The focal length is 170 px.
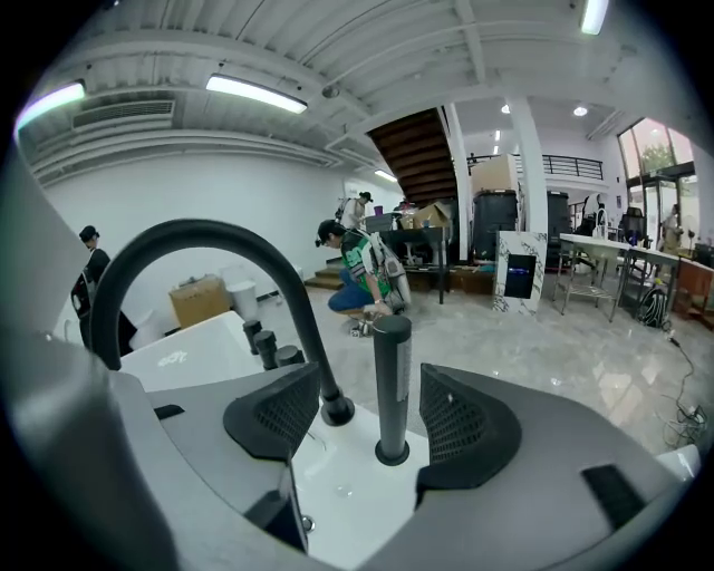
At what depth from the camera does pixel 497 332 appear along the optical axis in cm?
118.9

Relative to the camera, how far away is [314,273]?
3.586 meters

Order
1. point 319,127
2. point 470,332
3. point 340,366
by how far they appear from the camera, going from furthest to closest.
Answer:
point 319,127 > point 470,332 > point 340,366

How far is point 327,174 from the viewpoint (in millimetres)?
3593

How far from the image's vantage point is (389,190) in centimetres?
599.1

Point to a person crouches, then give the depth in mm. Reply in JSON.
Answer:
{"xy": [363, 273], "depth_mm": 1312}

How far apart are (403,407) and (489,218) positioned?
2507 mm

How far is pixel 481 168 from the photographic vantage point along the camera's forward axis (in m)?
2.693

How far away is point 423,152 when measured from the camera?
2.692 meters

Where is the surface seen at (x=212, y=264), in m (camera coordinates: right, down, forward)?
(-2.251, -0.261, 1.988)

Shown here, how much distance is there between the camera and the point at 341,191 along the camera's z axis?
4039mm

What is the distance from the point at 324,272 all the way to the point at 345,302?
2070 mm

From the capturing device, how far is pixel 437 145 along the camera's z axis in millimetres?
2451

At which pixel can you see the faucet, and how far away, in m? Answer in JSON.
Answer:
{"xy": [212, 234], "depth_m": 0.098}

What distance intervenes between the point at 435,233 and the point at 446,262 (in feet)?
2.096

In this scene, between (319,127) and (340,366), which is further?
(319,127)

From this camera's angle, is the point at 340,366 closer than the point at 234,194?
Yes

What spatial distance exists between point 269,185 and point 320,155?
1163 millimetres

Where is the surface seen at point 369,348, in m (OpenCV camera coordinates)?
(0.040, 0.519, 1.270)
